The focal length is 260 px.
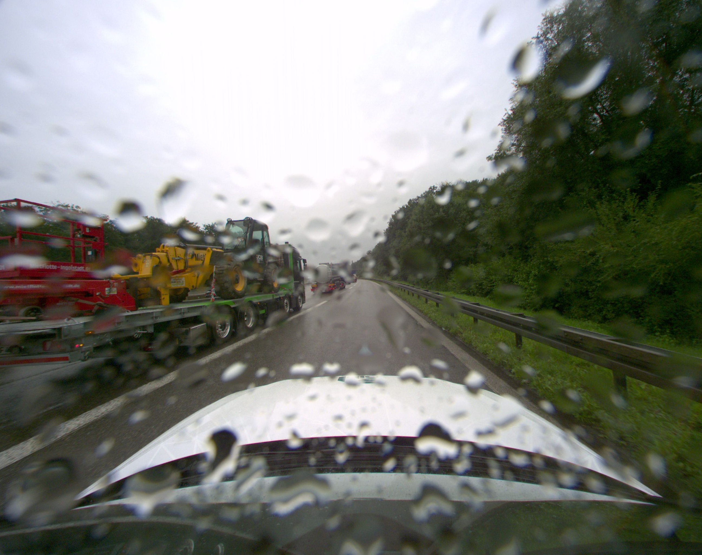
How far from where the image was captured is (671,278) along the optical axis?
7.13 m

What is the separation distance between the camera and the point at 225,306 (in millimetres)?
6409

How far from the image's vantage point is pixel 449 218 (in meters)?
26.7

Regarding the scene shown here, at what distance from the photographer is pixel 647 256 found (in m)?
5.99

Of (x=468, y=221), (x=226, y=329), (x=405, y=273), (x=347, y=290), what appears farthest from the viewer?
(x=405, y=273)

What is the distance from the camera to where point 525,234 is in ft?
42.8

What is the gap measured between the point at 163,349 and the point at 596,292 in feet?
40.2

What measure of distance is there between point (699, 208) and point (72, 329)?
34.1 feet

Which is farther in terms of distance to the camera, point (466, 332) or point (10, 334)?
point (466, 332)

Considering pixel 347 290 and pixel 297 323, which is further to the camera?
pixel 347 290

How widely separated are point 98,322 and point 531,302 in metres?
14.5

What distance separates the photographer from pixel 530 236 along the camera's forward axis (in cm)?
1330

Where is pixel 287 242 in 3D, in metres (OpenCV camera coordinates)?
(-3.14, -1.50, 12.03)

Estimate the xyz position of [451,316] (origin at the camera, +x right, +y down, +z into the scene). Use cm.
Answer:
(325, 135, 893)

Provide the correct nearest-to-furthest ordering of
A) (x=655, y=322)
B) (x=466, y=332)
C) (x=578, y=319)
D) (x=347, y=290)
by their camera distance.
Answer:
(x=466, y=332)
(x=655, y=322)
(x=578, y=319)
(x=347, y=290)

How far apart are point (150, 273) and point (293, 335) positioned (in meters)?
3.44

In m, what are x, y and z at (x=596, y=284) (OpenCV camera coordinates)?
(8.00, 0.27, 8.73)

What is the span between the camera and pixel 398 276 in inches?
2447

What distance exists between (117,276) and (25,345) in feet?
8.39

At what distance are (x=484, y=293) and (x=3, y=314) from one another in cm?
1936

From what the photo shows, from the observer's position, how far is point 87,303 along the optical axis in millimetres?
4460

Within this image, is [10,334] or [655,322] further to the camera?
[655,322]

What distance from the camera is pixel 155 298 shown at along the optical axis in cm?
520
